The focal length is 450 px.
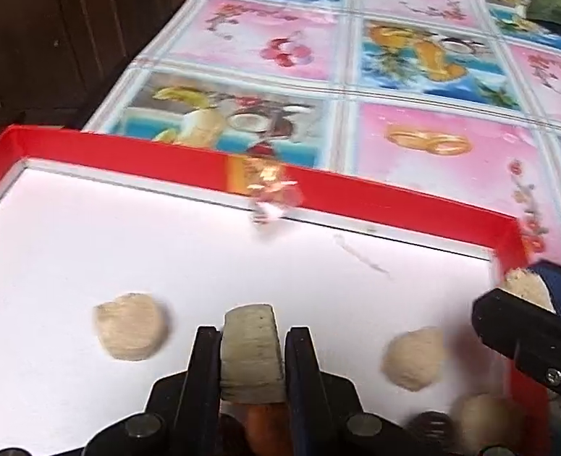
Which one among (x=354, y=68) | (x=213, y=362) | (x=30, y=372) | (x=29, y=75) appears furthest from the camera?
(x=29, y=75)

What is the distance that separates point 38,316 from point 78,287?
0.072 ft

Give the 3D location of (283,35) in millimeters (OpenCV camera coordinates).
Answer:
(4, -157, 341)

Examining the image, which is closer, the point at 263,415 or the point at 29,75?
the point at 263,415

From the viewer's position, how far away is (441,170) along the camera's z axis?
0.242 metres

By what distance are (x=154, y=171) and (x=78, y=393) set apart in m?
0.108

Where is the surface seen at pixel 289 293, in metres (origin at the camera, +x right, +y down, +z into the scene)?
(0.004, 0.027, 0.180)

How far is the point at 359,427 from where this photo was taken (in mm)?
80

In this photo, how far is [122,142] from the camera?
0.197m

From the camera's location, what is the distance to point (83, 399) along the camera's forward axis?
143 mm

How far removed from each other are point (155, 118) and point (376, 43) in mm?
197

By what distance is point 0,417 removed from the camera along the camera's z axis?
0.435 ft

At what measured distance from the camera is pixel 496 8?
419 mm

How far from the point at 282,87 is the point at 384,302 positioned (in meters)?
0.173

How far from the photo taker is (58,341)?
0.514 feet

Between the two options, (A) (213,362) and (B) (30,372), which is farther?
(B) (30,372)

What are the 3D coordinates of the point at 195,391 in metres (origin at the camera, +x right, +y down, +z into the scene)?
(-0.018, 0.036, 0.091)

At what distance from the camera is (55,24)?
3.829 ft

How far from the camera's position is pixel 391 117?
10.73 inches

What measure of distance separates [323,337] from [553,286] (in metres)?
0.087

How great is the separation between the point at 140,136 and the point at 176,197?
2.38 inches

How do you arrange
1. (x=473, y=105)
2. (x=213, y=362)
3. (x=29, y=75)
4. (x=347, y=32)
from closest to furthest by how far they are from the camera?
1. (x=213, y=362)
2. (x=473, y=105)
3. (x=347, y=32)
4. (x=29, y=75)

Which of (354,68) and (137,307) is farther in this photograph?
(354,68)
